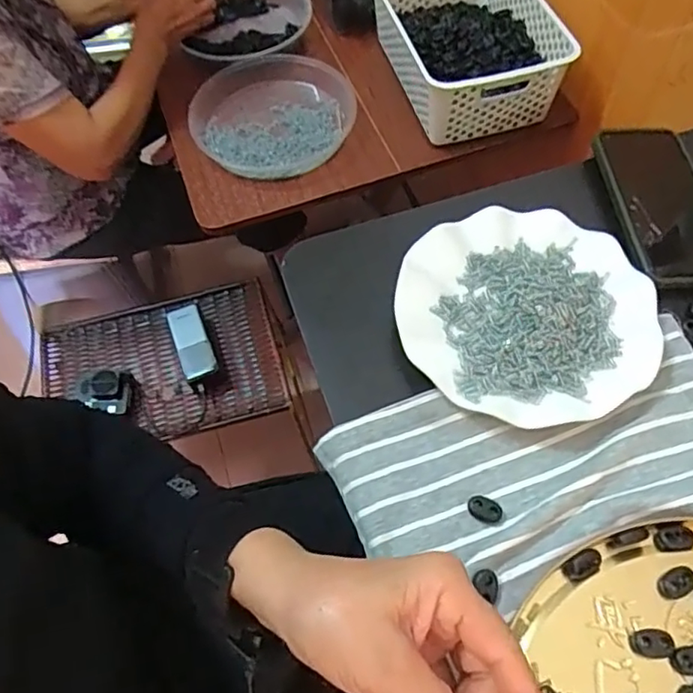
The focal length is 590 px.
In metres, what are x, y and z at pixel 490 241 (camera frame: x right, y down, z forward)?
(0.116, -0.084, 0.474)

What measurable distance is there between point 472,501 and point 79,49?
0.907 m

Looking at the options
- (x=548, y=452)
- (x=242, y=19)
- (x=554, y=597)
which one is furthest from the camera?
(x=242, y=19)

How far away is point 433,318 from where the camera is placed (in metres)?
0.444

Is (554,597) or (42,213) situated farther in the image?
(42,213)

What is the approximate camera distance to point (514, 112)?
82.2cm

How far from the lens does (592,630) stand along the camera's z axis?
34.6 cm

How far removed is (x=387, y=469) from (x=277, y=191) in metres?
0.529

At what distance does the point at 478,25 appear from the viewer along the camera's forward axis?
34.39 inches

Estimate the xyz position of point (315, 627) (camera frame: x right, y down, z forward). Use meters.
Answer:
(-0.014, 0.124, 0.261)

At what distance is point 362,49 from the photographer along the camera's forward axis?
3.201 ft

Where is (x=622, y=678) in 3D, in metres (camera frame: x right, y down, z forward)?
(0.155, 0.187, 0.333)

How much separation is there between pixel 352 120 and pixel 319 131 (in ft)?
0.166

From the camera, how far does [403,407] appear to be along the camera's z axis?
41.5 cm

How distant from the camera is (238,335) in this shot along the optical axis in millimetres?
962

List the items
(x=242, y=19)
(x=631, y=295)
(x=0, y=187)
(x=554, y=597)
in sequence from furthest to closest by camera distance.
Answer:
(x=242, y=19)
(x=0, y=187)
(x=631, y=295)
(x=554, y=597)

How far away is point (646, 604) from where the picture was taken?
35.0 centimetres

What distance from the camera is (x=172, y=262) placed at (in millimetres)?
1561

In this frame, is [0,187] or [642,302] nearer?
[642,302]

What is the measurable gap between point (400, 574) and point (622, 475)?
197 mm

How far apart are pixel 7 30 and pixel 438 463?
0.758 meters

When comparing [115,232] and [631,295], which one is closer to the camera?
[631,295]

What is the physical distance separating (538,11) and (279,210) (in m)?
0.478
